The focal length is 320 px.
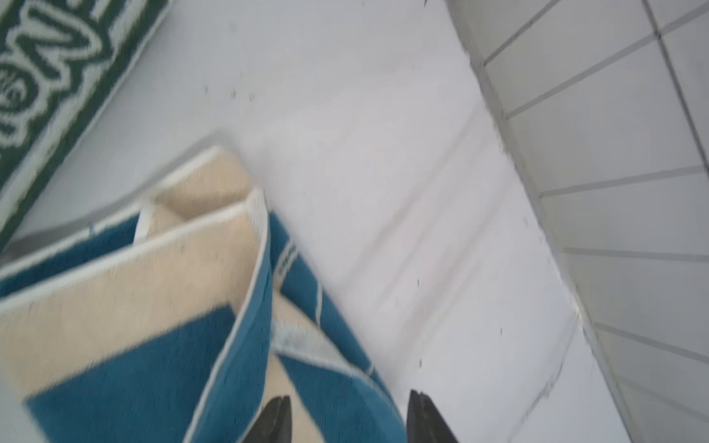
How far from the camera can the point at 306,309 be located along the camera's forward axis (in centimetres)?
22.4

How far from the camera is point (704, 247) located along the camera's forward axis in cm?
21.2

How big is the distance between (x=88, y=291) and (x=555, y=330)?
0.353 meters

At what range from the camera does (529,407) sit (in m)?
0.270

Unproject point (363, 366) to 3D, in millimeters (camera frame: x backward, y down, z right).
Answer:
(-230, 99, 7)

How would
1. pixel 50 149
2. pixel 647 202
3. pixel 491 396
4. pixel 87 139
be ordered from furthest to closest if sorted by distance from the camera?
pixel 491 396, pixel 647 202, pixel 87 139, pixel 50 149

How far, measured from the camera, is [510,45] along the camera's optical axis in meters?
0.259

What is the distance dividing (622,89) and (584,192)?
76 millimetres

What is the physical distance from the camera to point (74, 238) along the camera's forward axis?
187 mm

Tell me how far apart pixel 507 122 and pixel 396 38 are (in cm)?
11.8

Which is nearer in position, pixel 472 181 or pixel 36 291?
pixel 36 291

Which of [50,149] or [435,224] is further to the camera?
[435,224]

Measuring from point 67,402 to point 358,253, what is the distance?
193mm

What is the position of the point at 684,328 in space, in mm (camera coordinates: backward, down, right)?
(-245, 77, 254)

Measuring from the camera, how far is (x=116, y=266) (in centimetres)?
18.2

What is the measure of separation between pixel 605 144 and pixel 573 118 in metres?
0.029

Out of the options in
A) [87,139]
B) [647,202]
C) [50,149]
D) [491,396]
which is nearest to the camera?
[50,149]

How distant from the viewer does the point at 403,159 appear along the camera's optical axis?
262mm

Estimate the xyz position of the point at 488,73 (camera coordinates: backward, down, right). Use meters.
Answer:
(-0.283, -0.120, 0.116)

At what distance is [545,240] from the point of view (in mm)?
294

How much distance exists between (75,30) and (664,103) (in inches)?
13.39

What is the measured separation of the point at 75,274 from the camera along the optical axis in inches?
7.01
